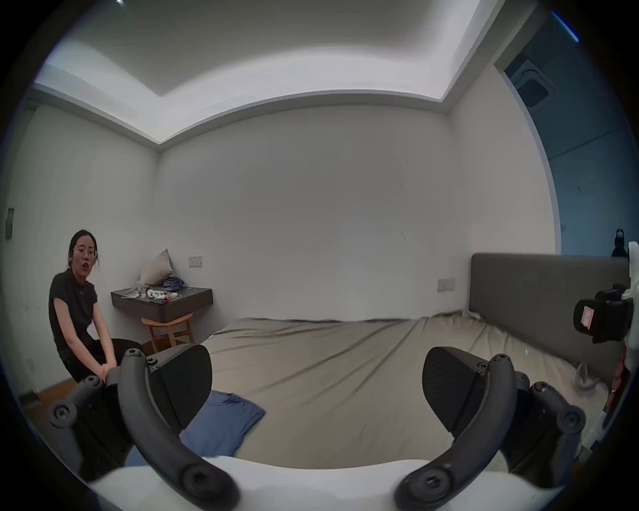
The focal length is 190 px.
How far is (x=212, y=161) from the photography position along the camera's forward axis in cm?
145.3

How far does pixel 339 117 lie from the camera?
135.4 centimetres

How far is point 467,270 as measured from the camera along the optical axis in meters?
1.294

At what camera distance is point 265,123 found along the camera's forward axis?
140.4cm

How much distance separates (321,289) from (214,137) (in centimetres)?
177.8

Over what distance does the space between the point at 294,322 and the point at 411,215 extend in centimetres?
122.2

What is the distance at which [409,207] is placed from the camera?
133.4 cm

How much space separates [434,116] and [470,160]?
1.857 feet

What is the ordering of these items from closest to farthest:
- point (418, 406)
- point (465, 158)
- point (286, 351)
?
point (418, 406)
point (286, 351)
point (465, 158)

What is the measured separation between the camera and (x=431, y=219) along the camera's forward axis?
1319 mm

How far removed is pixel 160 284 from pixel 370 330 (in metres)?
1.813

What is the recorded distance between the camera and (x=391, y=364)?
0.766 meters

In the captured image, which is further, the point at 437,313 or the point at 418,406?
the point at 437,313

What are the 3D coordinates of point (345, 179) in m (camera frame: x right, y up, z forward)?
(0.201, 0.588, 1.369)

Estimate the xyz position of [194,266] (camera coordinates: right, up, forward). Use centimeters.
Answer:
(-115.7, -9.9, 150.2)

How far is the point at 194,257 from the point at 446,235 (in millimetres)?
2199

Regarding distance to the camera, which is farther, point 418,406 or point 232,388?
point 232,388

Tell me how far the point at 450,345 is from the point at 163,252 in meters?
2.489

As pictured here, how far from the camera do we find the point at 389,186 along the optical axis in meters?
1.343

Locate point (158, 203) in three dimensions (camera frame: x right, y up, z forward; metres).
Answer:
(-1.753, 0.579, 1.514)

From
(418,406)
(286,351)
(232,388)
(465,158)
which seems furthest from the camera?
(465,158)

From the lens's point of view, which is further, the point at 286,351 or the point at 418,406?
the point at 286,351

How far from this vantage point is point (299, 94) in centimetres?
123.4
